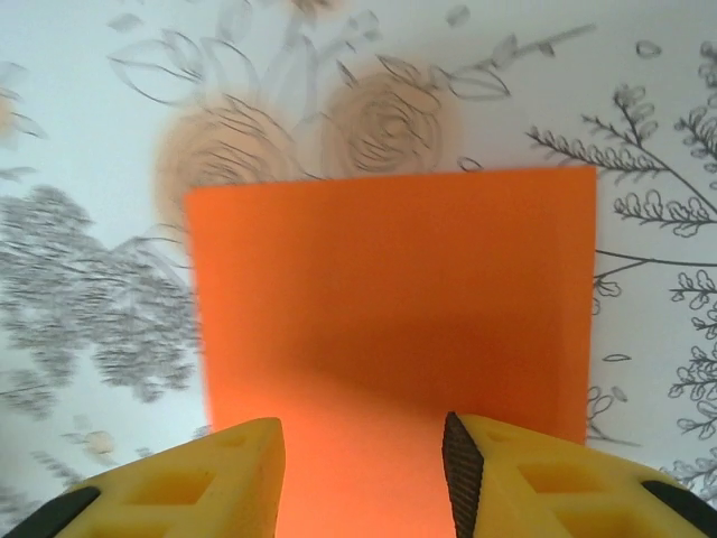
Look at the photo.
From the look of it, the flat sheet at pixel (392,291) is 4.0 inches from the camera.
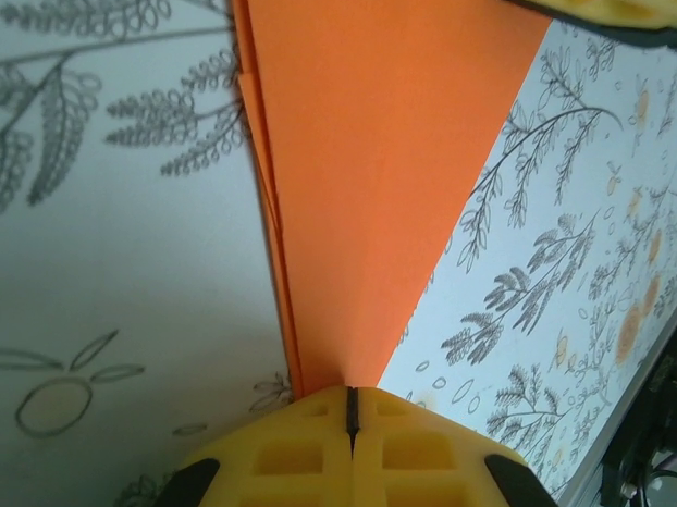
From the look of it, the paper at pixel (372,156) is 3.3 inches from the camera.
